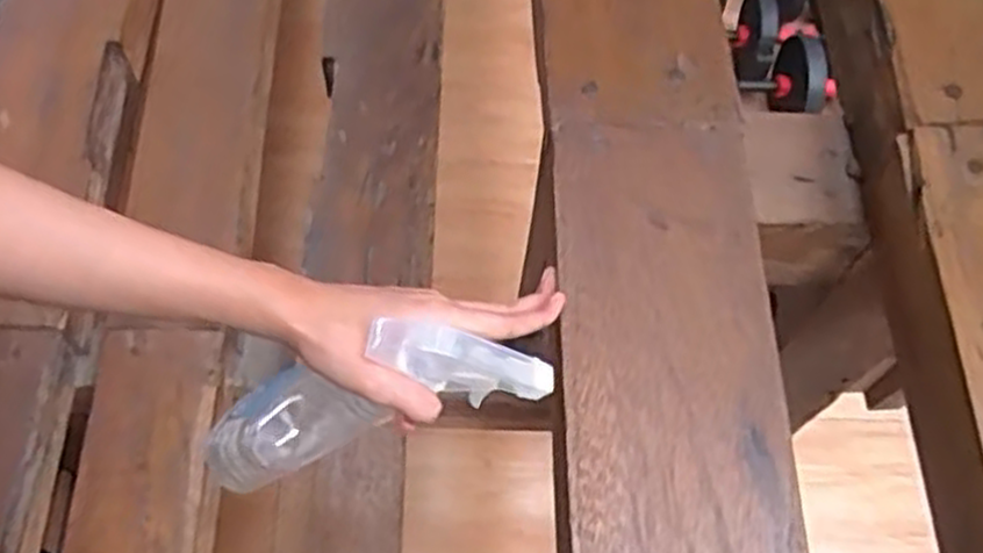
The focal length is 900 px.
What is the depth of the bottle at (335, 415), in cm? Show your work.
Edges: (209, 468), (544, 360)
Actual size ≈ 19.0 cm
Apparent size = sqrt((544 - 209)^2 + (468 - 360)^2) = 352 px
Depth = focal length * actual size / apparent size = 900 * 19.0 / 352 = 48.6 cm
